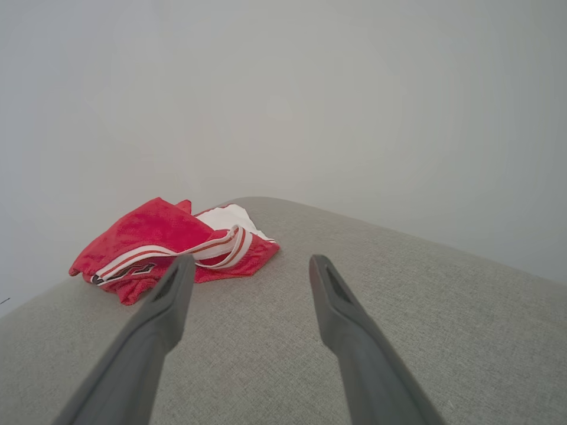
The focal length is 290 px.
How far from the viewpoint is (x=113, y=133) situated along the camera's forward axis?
2.751 ft

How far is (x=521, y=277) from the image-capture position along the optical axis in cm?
30.1

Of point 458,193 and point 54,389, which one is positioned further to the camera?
point 458,193

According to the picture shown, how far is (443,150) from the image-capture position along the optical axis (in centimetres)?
46.2

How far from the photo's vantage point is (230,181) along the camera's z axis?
2.892 ft

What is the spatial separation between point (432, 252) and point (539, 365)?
14.7cm

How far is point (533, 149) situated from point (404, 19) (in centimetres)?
24.0

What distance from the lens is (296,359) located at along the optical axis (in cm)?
22.7

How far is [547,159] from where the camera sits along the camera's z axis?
0.389m

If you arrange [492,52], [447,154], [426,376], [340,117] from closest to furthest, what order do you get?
[426,376] < [492,52] < [447,154] < [340,117]

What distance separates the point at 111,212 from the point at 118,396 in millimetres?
1003

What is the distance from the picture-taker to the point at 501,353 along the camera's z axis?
224mm

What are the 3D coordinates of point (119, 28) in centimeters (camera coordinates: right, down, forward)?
(-46.0, -52.3, 76.9)

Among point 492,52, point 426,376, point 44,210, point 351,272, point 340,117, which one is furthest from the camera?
point 44,210

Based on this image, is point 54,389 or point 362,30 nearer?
point 54,389

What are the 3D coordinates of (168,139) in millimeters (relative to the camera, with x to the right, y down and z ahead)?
(-392, -250, 968)

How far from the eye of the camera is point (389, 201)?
0.551 meters

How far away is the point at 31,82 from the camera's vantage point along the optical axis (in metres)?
0.669

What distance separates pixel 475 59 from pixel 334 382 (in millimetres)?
418

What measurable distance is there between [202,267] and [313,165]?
0.392 metres

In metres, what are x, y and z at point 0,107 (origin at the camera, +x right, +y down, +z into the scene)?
(-0.707, -0.264, 0.641)

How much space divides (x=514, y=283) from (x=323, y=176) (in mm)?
391

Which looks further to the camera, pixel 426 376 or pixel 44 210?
pixel 44 210
